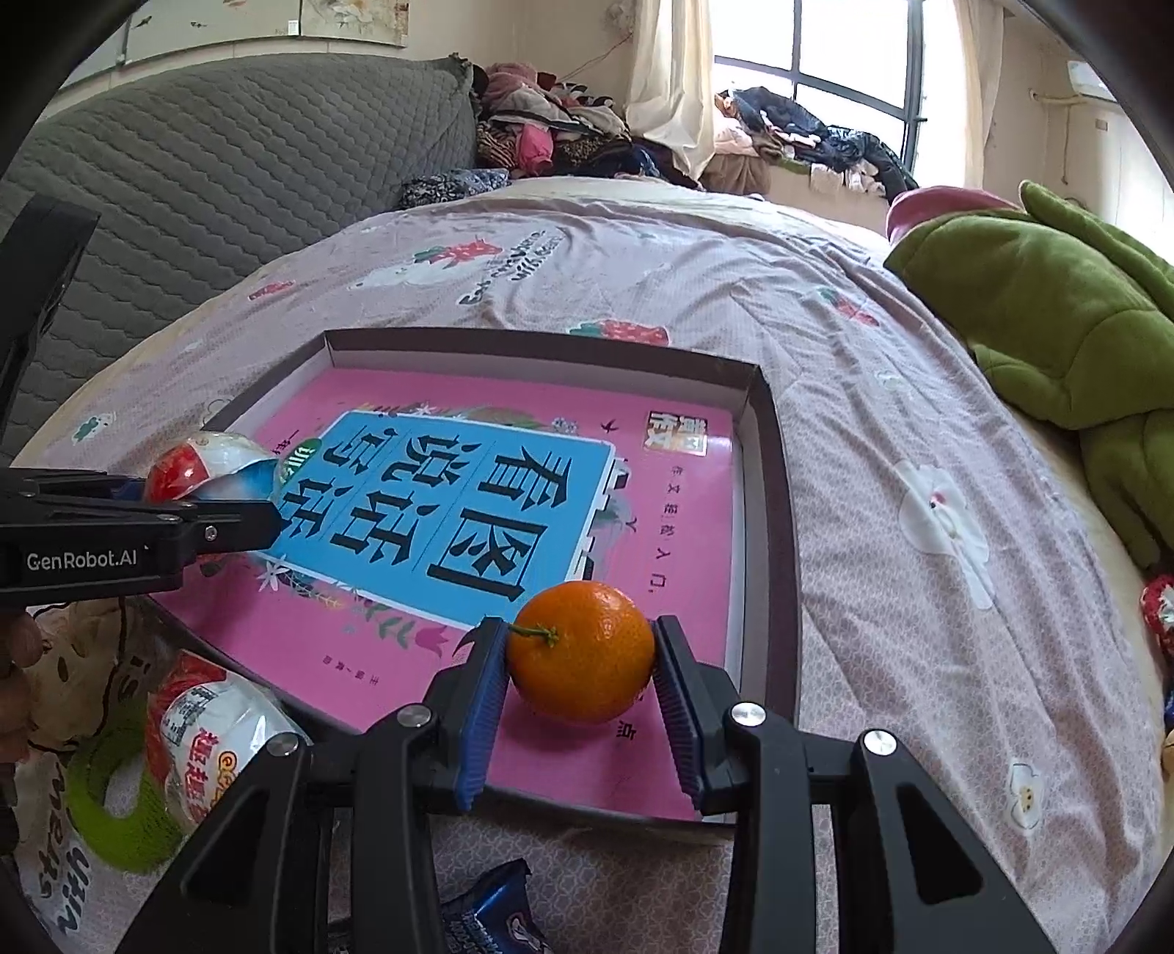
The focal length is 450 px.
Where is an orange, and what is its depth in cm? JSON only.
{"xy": [582, 649], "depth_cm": 9.9}
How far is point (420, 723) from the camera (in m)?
0.07
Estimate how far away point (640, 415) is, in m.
0.23
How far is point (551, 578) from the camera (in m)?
0.16
